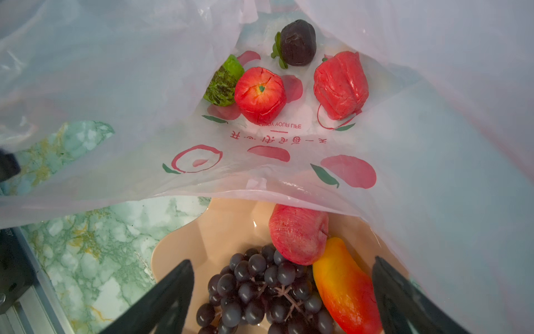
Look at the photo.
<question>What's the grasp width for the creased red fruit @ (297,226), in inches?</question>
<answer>2.1 inches.</answer>
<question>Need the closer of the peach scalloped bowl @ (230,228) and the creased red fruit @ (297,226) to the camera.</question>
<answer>The creased red fruit.</answer>
